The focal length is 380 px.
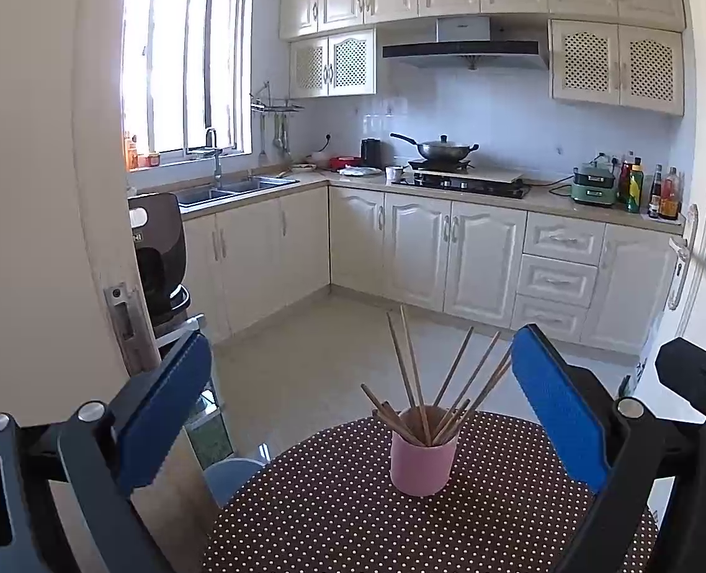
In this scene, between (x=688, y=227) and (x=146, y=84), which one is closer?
(x=688, y=227)

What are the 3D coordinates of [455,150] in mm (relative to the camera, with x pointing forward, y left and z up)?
(2012, -585, 760)

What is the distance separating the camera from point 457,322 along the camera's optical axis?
6.971 feet

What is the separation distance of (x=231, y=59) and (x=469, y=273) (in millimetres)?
2060

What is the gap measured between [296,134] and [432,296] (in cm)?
157.4

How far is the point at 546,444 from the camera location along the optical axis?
508 millimetres

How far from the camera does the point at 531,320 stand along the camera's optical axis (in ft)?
6.104

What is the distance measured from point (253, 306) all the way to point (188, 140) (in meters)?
1.105

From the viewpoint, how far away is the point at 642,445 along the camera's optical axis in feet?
0.191

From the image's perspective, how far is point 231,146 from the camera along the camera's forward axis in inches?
93.32

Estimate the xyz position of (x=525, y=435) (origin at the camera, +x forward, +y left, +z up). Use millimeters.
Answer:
(534, -268, -248)

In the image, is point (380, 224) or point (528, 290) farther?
point (380, 224)

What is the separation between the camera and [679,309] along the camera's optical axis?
618mm

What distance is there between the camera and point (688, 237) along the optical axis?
1.923ft

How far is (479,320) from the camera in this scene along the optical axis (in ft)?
6.720

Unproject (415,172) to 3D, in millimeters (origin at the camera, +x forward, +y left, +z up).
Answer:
(2113, -364, 654)

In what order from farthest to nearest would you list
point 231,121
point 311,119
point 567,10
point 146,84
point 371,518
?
point 311,119 → point 231,121 → point 146,84 → point 567,10 → point 371,518

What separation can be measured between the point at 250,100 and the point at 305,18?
2.254ft

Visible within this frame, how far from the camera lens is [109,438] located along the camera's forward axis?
7.1 cm

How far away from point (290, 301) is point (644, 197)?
6.822 ft

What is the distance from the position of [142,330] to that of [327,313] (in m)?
1.934

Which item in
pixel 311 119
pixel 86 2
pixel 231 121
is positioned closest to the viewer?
pixel 86 2

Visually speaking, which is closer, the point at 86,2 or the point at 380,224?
the point at 86,2
